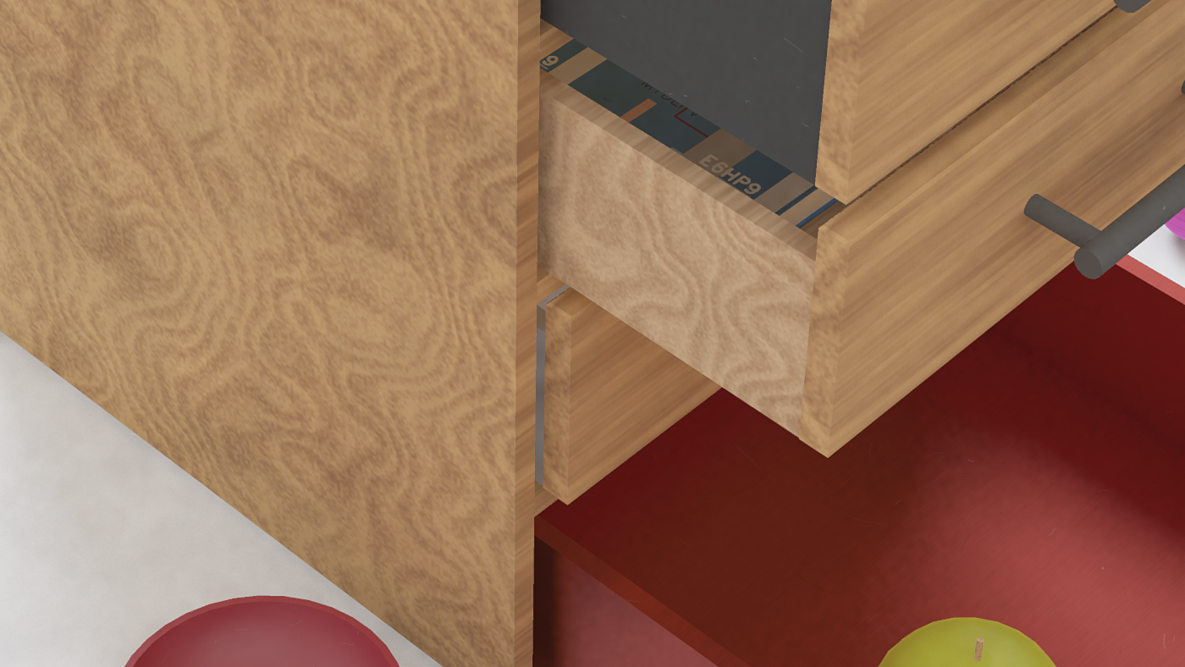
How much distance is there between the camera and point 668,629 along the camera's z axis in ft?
3.74

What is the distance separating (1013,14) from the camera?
0.96 metres

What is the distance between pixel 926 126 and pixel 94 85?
37.4 cm

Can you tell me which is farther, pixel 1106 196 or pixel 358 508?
pixel 358 508

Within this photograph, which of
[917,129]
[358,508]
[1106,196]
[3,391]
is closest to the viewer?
[917,129]

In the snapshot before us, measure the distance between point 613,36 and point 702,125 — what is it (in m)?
0.13

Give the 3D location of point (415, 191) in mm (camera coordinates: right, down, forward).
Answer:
(-59, -47, 1077)

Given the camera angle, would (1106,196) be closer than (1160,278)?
Yes

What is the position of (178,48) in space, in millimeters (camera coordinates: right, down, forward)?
(-147, -101, 1139)

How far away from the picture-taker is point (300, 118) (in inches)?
43.50

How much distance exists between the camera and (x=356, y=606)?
1261 mm

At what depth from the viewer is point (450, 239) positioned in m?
1.08

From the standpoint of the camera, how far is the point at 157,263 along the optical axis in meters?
1.23

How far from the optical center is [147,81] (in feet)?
3.83

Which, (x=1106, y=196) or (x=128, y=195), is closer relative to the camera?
(x=1106, y=196)

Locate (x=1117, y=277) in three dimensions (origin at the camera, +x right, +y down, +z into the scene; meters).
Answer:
(0.210, -0.023, 1.287)

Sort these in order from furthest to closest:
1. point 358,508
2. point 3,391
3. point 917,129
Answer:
point 3,391
point 358,508
point 917,129

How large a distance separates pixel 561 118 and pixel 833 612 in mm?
300

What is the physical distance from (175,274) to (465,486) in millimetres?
156

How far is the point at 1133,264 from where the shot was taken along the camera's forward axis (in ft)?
4.21

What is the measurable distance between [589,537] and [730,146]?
23.0 centimetres

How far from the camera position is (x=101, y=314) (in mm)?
1290

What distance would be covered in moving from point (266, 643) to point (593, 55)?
10.61 inches
